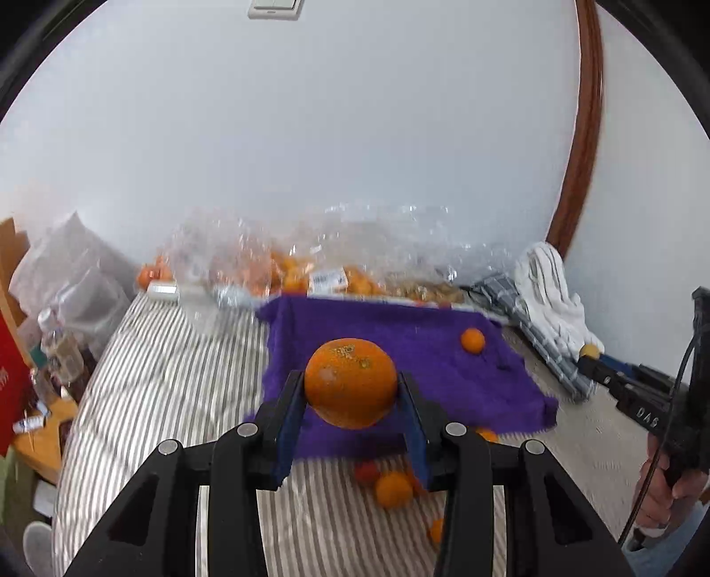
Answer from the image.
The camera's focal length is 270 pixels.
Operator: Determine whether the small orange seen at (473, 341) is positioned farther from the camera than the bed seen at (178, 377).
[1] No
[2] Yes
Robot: 2
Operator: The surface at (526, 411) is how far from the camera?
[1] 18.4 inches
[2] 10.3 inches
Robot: 2
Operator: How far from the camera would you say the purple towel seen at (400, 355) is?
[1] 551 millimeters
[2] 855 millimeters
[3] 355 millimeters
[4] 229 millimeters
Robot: 3
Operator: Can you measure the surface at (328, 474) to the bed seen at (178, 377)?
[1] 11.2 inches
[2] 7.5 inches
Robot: 2
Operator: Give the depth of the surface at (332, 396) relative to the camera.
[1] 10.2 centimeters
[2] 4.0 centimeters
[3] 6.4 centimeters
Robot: 1
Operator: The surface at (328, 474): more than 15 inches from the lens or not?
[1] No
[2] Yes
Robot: 1
